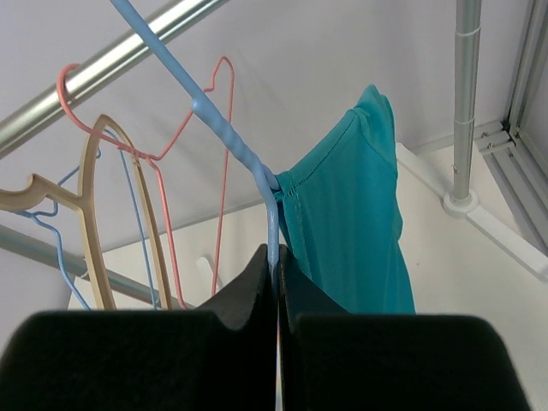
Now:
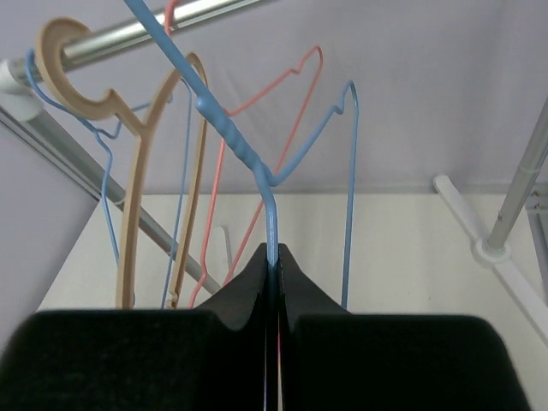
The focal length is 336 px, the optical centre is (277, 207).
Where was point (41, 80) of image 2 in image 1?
out of view
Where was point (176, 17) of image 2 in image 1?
[71, 90]
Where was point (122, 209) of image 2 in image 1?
[88, 279]
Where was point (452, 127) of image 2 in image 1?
[388, 97]
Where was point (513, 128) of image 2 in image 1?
[443, 81]
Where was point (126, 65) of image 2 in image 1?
[56, 131]
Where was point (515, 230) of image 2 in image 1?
[476, 175]
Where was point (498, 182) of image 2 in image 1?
[448, 134]
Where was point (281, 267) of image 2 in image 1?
on the gripper
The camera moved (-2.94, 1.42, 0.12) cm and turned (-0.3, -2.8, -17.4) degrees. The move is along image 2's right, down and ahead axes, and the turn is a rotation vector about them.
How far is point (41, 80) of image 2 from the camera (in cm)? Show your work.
Same point in image 1: out of view, so can't triangulate
Depth by eye: about 26.7 cm
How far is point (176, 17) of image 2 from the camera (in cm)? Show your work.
Same point in image 1: (71, 90)
Lens distortion: small
Without the rotation = (71, 90) rotated by (0.3, 2.8, 17.4) degrees = (135, 38)
Shift in x = 135 - 176 = -41 px
Pixels from centre = 135 - 277 = -142 px
Depth = (focal length * move right - pixels from centre * move ahead) / shift = (336 * (-2.94) - (-142) * 0.12) / (-41) = (-987.84 - (-17.04)) / (-41) = -970.8 / (-41) = 23.7 cm
